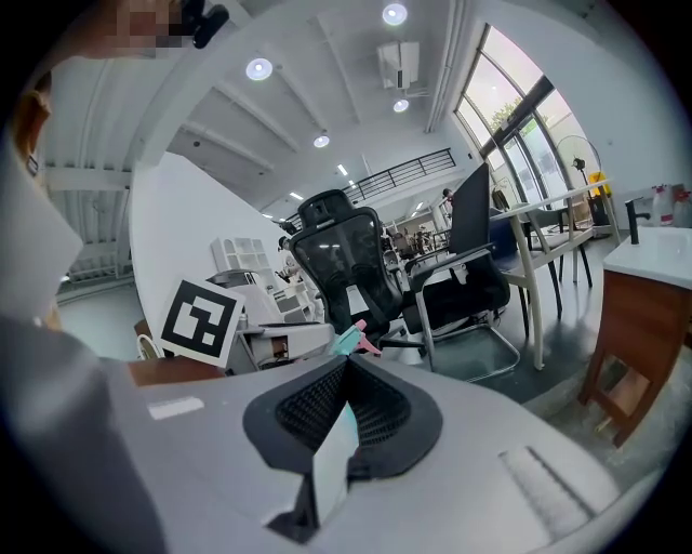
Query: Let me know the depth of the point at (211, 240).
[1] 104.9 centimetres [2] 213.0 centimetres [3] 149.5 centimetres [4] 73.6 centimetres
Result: 2
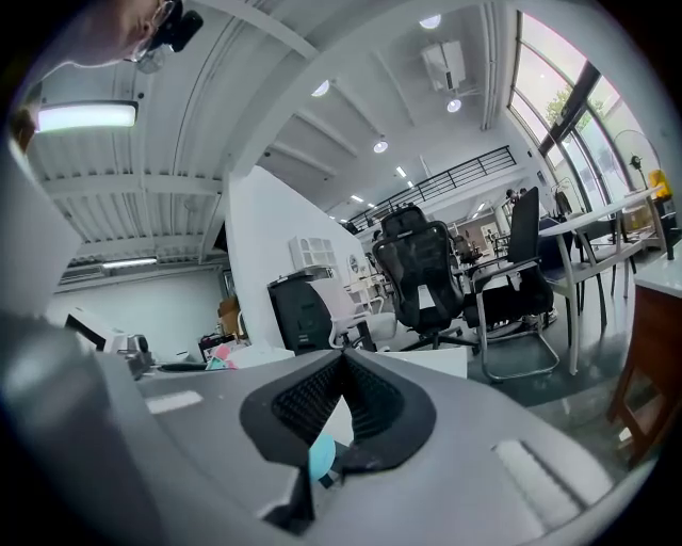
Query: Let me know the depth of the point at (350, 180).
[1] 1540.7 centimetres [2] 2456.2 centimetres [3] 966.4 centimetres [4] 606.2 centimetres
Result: 4
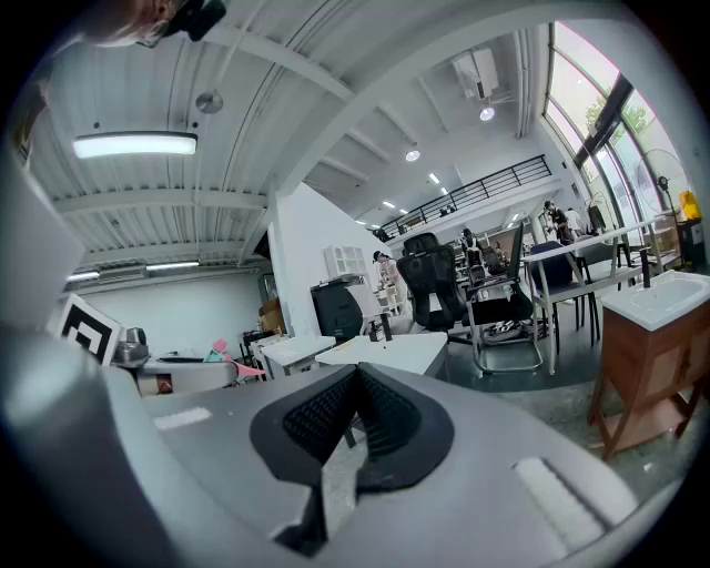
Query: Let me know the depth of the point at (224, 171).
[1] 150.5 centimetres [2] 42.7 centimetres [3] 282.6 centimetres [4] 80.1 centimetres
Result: 1
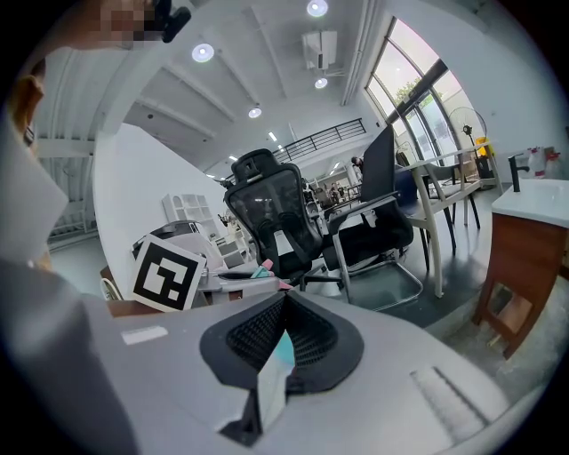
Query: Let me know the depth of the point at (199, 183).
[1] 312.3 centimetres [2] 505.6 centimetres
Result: 1
